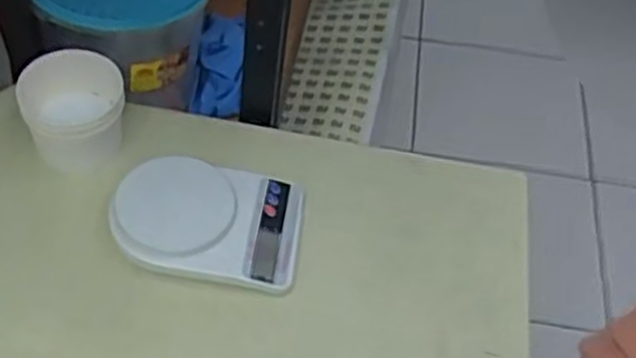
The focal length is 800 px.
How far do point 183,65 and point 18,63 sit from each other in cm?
17.7

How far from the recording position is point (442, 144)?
1.856m

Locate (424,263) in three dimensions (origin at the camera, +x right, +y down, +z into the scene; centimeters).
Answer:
(9.8, 8.0, 77.2)

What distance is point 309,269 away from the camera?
748mm

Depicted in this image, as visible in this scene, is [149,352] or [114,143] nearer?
[149,352]

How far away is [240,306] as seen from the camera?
28.34 inches

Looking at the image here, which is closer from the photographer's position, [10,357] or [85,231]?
[10,357]

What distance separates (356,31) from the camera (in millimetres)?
1421

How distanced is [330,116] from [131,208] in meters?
0.601

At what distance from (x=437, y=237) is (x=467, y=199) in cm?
5.4

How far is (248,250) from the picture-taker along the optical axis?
737 millimetres

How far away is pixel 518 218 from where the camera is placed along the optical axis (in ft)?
2.615

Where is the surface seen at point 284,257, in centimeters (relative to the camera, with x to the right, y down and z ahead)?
(-3.1, 7.3, 74.4)

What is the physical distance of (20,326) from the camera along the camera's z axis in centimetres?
67.7

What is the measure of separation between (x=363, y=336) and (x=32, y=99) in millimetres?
390

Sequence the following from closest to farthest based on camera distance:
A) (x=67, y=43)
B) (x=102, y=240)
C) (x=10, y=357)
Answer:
(x=10, y=357), (x=102, y=240), (x=67, y=43)

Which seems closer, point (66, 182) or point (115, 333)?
point (115, 333)

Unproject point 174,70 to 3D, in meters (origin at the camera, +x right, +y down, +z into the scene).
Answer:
(-0.157, -0.118, 0.873)

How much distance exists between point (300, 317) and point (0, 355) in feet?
0.872

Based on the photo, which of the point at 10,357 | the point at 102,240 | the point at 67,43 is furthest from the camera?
the point at 67,43

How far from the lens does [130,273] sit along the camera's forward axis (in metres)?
0.718

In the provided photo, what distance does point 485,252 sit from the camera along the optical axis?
0.782 meters

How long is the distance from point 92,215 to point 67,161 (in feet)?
0.213
